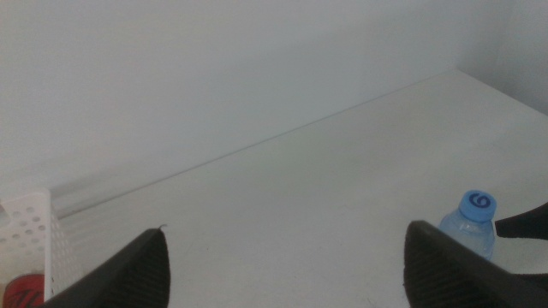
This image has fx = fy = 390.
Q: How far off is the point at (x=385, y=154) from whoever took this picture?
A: about 69.2 centimeters
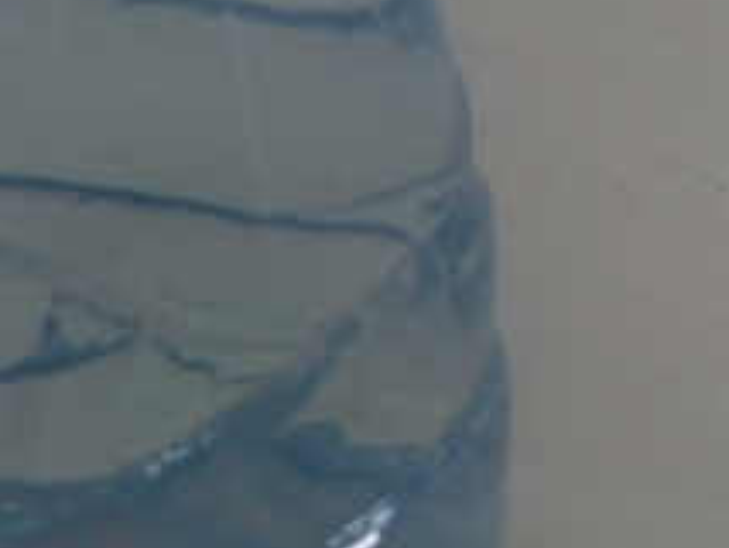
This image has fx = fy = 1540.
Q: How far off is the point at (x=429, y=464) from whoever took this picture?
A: about 23.8 centimeters
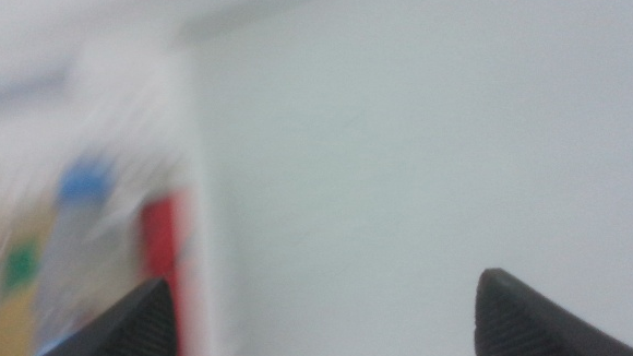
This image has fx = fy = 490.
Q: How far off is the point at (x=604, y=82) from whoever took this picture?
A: about 41.2 centimeters
